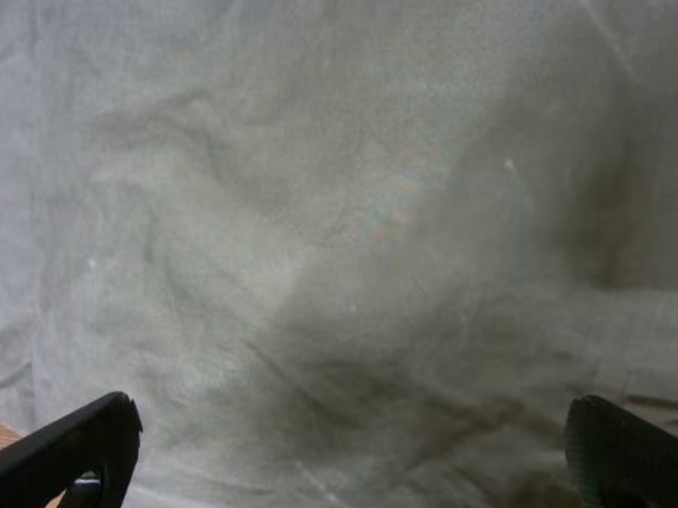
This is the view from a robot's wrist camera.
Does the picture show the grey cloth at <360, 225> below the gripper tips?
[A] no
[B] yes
A
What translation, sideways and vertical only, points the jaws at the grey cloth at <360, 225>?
0.3 cm to the right, then 1.2 cm up
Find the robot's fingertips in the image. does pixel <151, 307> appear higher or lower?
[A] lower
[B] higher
B
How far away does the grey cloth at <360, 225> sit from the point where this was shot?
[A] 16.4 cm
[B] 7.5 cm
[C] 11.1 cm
A
